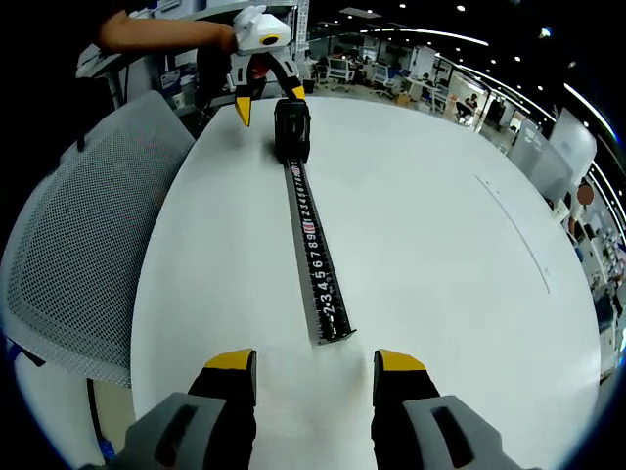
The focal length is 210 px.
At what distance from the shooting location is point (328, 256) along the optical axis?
6.83 inches

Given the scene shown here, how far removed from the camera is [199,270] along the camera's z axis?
16.5 centimetres

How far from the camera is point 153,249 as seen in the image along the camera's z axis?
17.2 centimetres

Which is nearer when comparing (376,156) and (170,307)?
(170,307)

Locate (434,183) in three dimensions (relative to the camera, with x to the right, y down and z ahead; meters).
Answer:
(0.188, -0.104, 0.281)

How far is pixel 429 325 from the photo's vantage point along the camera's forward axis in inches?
6.06

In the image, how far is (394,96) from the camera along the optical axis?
328.4 centimetres

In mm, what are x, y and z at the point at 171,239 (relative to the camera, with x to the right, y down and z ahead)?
(-155, -10, 182)

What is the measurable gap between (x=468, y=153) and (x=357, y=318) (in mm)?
570

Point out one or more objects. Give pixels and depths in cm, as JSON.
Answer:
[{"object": "blade", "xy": [314, 246], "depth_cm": 17.8}]

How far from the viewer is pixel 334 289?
0.508 ft

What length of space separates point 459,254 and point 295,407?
229 millimetres

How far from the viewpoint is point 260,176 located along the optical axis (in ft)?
0.807

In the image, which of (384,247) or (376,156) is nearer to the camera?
(384,247)

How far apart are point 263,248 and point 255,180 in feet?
0.344

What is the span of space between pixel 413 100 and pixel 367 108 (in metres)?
4.440

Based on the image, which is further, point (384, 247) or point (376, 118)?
point (376, 118)

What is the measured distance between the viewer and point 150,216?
0.217 metres
